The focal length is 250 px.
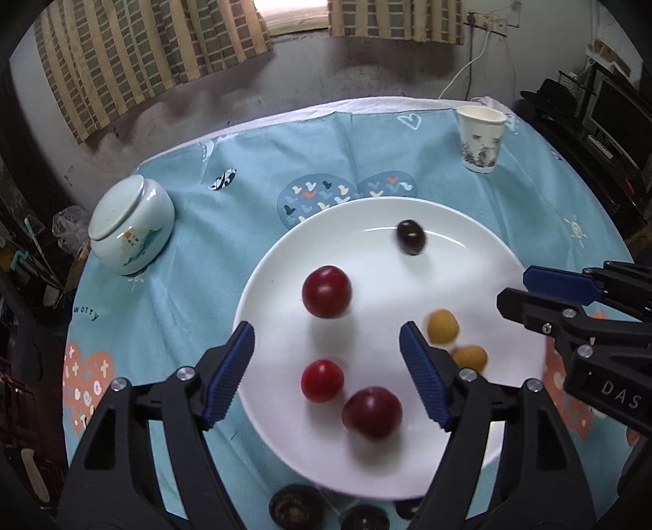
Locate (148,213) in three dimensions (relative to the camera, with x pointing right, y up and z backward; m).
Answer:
(-0.213, 0.054, -0.242)

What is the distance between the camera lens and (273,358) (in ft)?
0.607

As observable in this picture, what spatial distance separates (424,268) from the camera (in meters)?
0.220

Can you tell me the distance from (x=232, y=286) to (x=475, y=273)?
234mm

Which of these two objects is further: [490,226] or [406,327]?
[490,226]

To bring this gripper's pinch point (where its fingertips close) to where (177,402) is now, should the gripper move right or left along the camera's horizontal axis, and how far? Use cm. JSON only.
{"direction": "left", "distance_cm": 4.4}

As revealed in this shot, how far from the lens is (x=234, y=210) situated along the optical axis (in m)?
0.293

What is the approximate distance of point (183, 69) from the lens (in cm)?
47.6

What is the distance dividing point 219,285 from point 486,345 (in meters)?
0.257

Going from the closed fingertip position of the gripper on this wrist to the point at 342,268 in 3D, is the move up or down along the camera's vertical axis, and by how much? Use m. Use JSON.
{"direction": "up", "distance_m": 0.025}

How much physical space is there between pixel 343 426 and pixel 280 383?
0.193 ft

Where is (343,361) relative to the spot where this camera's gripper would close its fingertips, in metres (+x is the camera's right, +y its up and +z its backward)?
(0.014, -0.046, -0.055)

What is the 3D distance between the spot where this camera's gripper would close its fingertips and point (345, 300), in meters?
0.061

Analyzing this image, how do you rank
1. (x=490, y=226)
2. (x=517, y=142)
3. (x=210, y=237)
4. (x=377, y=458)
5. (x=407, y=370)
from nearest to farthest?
1. (x=377, y=458)
2. (x=407, y=370)
3. (x=490, y=226)
4. (x=210, y=237)
5. (x=517, y=142)

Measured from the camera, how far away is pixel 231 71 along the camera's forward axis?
64.8cm

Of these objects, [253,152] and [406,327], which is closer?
[406,327]

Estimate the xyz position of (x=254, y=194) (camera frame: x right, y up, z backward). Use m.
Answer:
(-0.090, 0.081, -0.302)

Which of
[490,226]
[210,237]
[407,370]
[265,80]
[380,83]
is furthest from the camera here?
[380,83]

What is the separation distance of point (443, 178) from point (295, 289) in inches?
9.08

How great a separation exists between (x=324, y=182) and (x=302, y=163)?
0.052 m

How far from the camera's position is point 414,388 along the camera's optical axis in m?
0.165

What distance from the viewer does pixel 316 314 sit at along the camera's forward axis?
0.188 m

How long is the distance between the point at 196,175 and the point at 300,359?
0.336 metres

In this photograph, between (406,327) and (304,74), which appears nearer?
(406,327)

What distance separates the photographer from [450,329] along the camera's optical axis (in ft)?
0.546

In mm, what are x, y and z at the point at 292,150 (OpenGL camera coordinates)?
(-50, 160, -348)

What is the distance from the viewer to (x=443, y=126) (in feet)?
1.128
